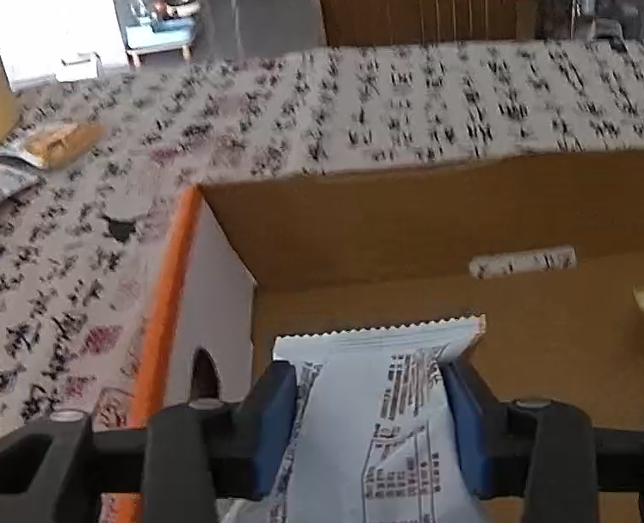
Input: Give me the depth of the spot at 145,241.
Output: 390 millimetres.
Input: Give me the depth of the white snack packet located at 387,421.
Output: 131 millimetres.
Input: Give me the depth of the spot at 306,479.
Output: 127 millimetres.
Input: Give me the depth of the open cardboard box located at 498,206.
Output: 313 millimetres.
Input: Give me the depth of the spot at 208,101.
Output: 537 millimetres.
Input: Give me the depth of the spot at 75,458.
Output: 85 millimetres.
